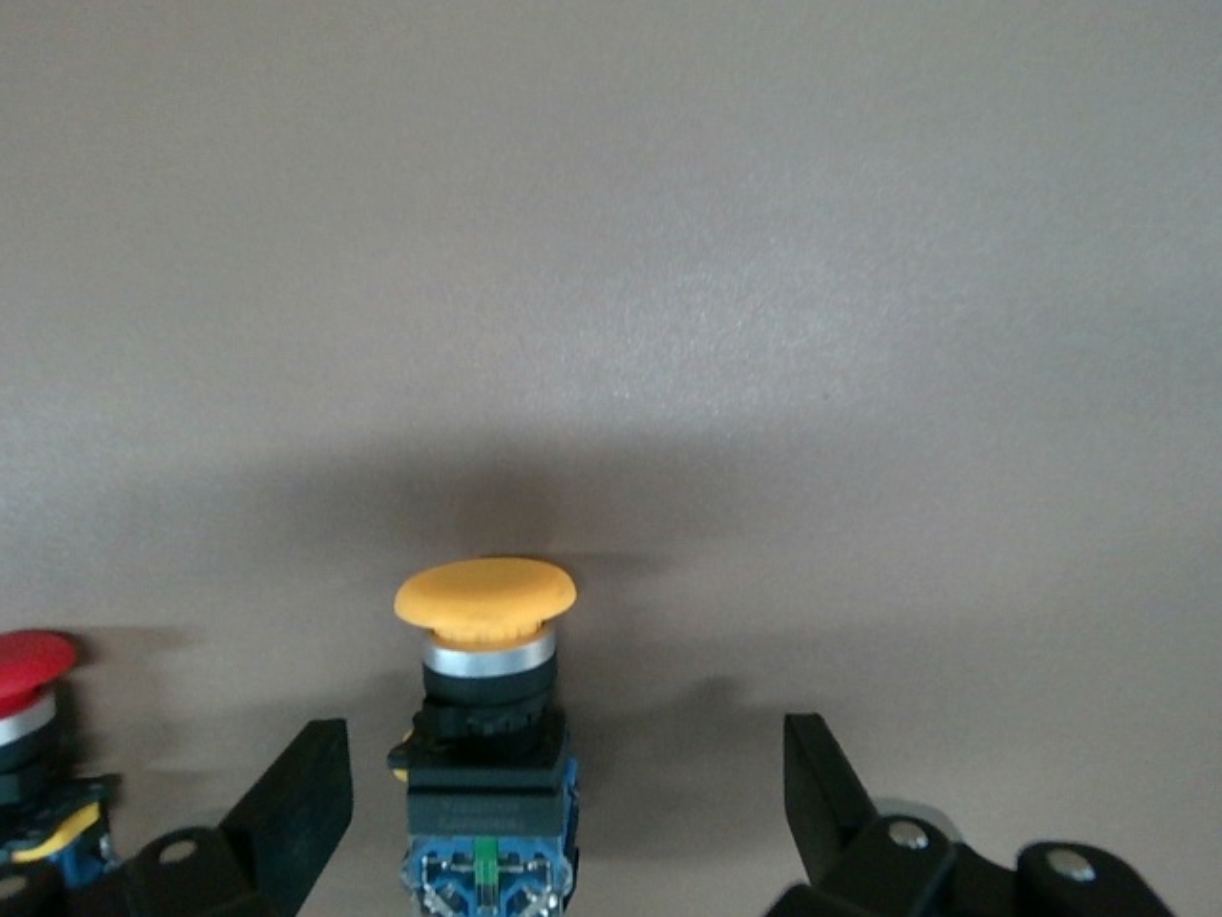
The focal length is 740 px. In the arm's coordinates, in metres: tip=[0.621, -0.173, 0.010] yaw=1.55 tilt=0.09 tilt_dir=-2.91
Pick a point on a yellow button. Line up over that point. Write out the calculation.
Yellow button: at (487, 598)
Going straight down, the gripper lands at: (572, 699)
Error right in the image ≈ -0.016 m
Error up in the image ≈ 0.032 m
Image right, in the arm's axes = (cos(yaw), sin(yaw)) = (cos(1.55), sin(1.55)) = (0.021, 1.000)
Image up, in the arm's axes = (-sin(yaw), cos(yaw)) = (-1.000, 0.021)
Move = error right × image right + error up × image up = -0.016 × (0.021, 1.000) + 0.032 × (-1.000, 0.021) = (-0.032, -0.015) m
Target = tip + move = (0.621, -0.173) + (-0.032, -0.015) = (0.589, -0.188) m
Length of the move = √((-0.032)² + (-0.015)²) = 0.035 m
Already lined up (within 0.02 m)? 0.035 ≥ 0.02, so no
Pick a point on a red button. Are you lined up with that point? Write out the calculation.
Red button: at (29, 669)
Going straight down, the gripper lands at: (572, 699)
Error right in the image ≈ -0.119 m
Error up in the image ≈ 0.016 m
Image right, in the arm's axes = (cos(yaw), sin(yaw)) = (cos(1.55), sin(1.55)) = (0.021, 1.000)
Image up, in the arm's axes = (-sin(yaw), cos(yaw)) = (-1.000, 0.021)
Move = error right × image right + error up × image up = -0.119 × (0.021, 1.000) + 0.016 × (-1.000, 0.021) = (-0.018, -0.119) m
Target = tip + move = (0.621, -0.173) + (-0.018, -0.119) = (0.603, -0.292) m
Length of the move = √((-0.018)² + (-0.119)²) = 0.120 m
Lined up (within 0.02 m)? 0.120 ≥ 0.02, so no
